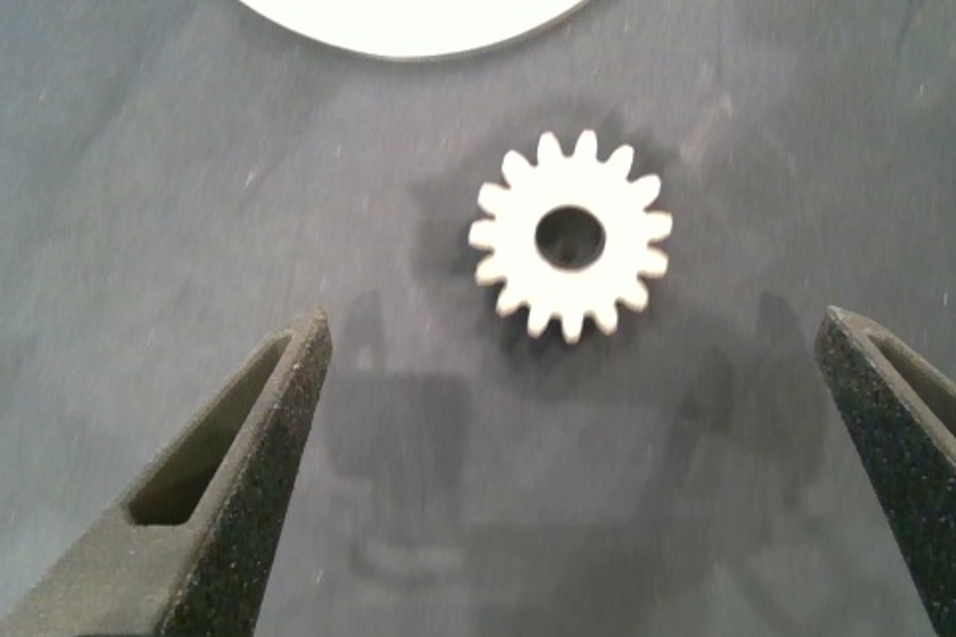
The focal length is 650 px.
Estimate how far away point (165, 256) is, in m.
0.165
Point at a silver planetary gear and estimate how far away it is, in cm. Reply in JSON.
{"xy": [578, 276], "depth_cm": 14.0}
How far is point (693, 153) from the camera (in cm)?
14.9
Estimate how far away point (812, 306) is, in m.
0.156
